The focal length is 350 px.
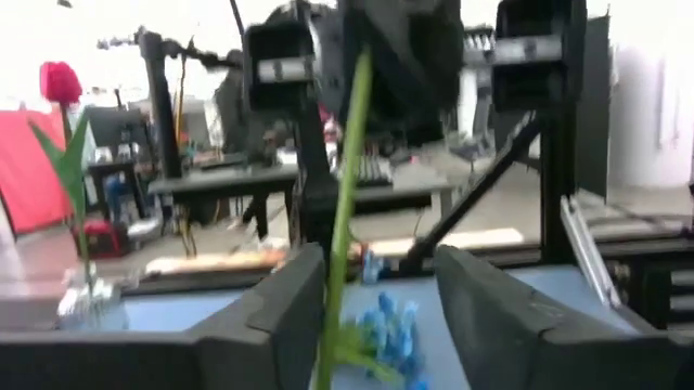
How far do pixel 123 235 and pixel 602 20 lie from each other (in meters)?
5.039

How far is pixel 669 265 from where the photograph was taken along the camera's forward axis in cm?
50.7

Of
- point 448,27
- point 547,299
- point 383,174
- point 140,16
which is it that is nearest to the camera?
point 547,299

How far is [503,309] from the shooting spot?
0.068 m

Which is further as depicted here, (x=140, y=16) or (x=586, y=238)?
(x=140, y=16)

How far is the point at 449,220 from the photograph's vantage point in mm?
535

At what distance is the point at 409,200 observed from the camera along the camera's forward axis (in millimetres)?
919

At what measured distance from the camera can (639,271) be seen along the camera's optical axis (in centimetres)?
51.8

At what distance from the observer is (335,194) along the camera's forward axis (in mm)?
523

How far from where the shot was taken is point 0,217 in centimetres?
424.7

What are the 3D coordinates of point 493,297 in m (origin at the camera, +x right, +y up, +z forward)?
(0.030, -0.020, 0.072)

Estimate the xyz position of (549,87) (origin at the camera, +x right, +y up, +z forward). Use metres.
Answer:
(0.104, 0.058, 0.181)

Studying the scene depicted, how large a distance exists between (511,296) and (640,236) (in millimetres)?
665

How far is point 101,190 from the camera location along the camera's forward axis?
3.692 metres

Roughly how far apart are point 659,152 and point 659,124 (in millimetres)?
285

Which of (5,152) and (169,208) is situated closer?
(169,208)

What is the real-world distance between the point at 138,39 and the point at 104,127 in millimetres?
3263
